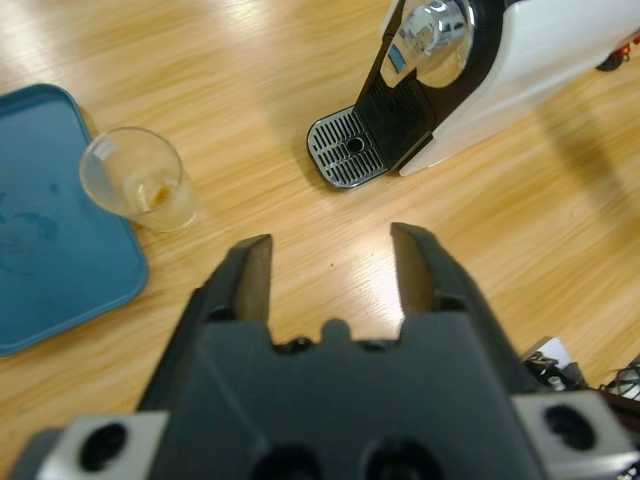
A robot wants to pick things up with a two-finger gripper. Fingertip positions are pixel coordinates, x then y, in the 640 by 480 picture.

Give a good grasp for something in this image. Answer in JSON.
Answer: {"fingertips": [[131, 231], [197, 171]]}

